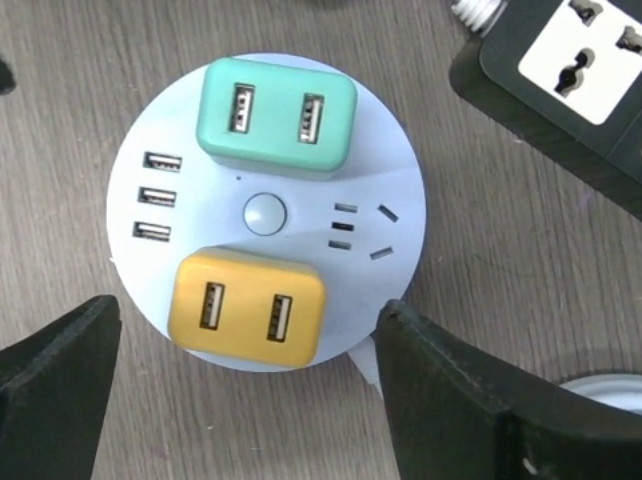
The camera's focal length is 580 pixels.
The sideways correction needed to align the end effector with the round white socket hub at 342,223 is 1.3 in to the right.
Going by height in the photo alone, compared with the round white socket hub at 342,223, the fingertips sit lower.
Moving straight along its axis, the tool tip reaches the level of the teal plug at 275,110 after 1.5 in.
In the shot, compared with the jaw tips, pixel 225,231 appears higher.
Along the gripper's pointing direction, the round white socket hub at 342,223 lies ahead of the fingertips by 1.8 in.
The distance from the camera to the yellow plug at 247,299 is 5.9 in.
